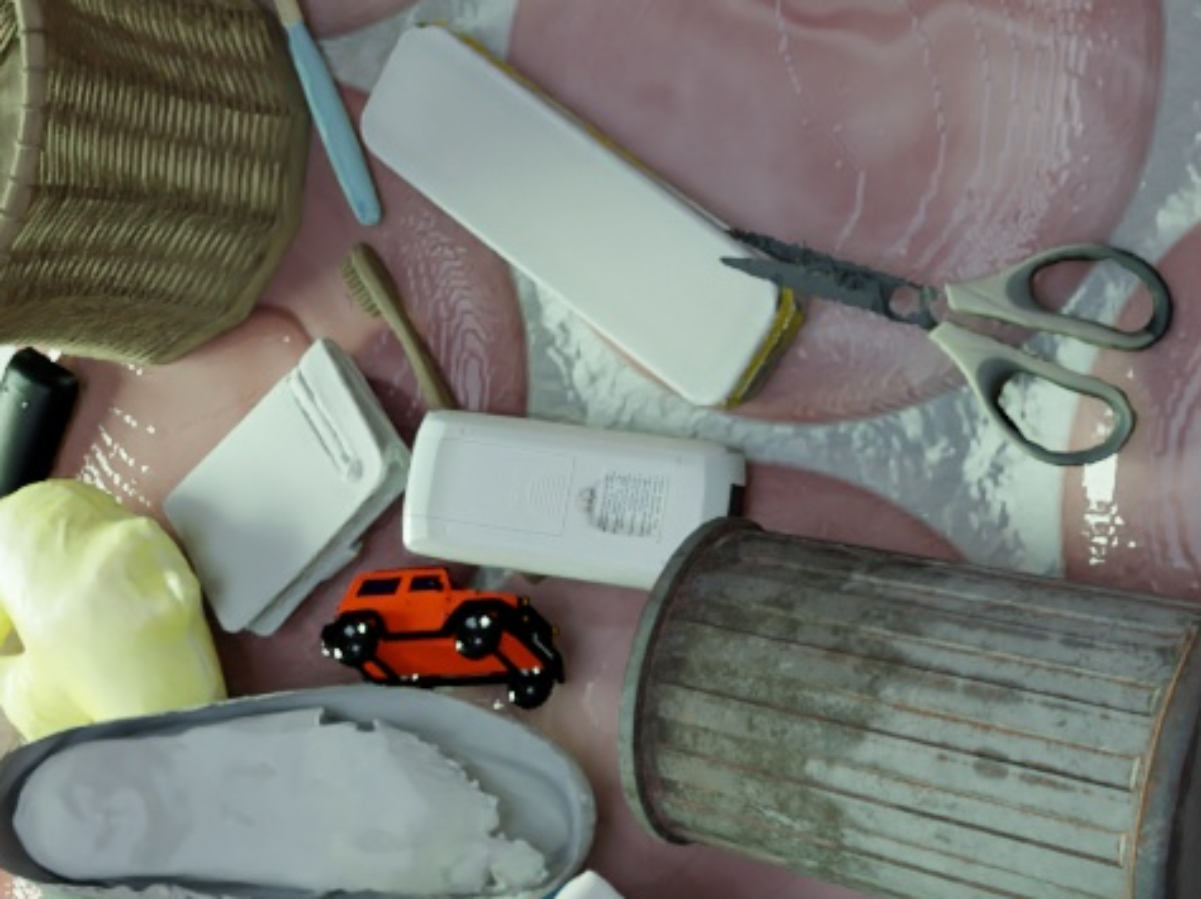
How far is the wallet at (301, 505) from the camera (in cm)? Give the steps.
Endpoints: (382, 405), (203, 592)
True size ≈ 11.0 cm
Apparent size = √((382 - 203)² + (592 - 405)²) = 259 px
Focal length ≈ 2320 px
Distance from the camera = focal length × true size / apparent size = 2320 × 11.0 / 259 = 98.5 cm
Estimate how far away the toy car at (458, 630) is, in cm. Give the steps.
Endpoints: (322, 628), (565, 673)
True size ≈ 10.0 cm
Apparent size = √((565 - 322)² + (673 - 628)²) = 247 px
Distance from the camera = focal length × true size / apparent size = 2320 × 10.0 / 247 = 93.9 cm
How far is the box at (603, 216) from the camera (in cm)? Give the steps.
Endpoints: (387, 59), (771, 362)
True size ≈ 19.4 cm
Apparent size = √((771 - 387)² + (362 - 59)²) = 489 px
Distance from the camera = focal length × true size / apparent size = 2320 × 19.4 / 489 = 92.0 cm
